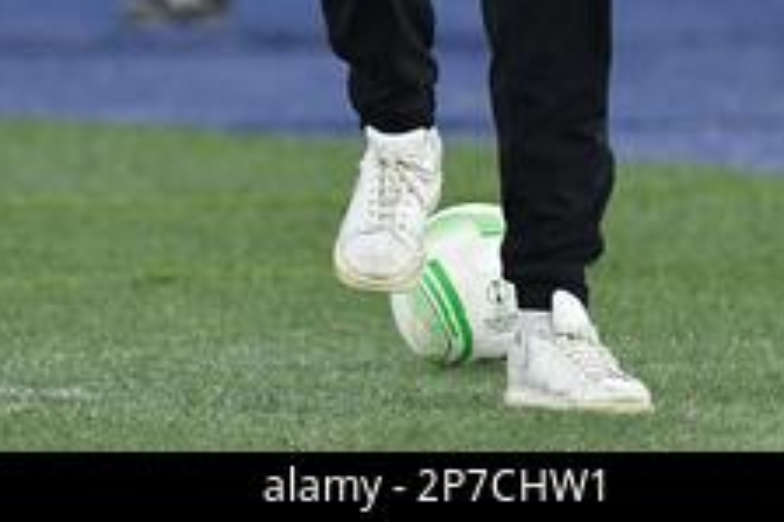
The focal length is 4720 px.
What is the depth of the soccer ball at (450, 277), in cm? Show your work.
Opposite edges: (453, 204), (452, 365)
Physical size: about 23.4 cm
Size in pixels = sqrt((453 - 452)^2 + (365 - 204)^2) = 161 px
Depth = focal length * physical size / size in pixels = 4720 * 23.4 / 161 = 686.0 cm
